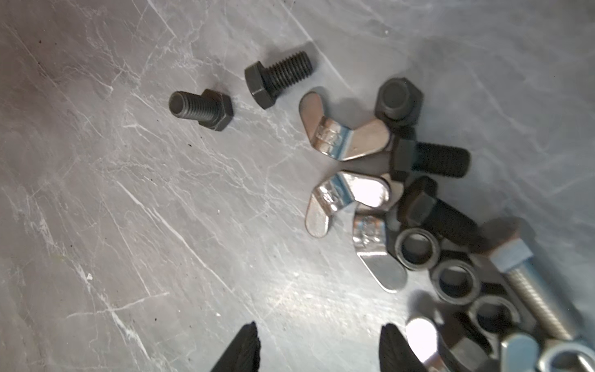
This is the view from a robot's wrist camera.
[request] Can you tell me whether the bright silver hex nut at pixel (x=571, y=366) or the grey marble desk at pixel (x=105, y=220) is closer to the camera?
[reply] the bright silver hex nut
[request] How far does the camera sit from point (x=255, y=10)?
[reply] around 16 centimetres
[request] Can you tell if point (x=376, y=330) is closer to the camera than point (x=492, y=226)? (Y/N)
[reply] N
[request] How far away from the viewer does point (x=470, y=297) sit?
[reply] around 12 centimetres
[request] What's the z-distance of point (x=242, y=168) from the camera?
[reply] around 18 centimetres
[request] How much deeper does point (x=95, y=209) sit in the image than point (x=334, y=5)?
[reply] around 10 centimetres
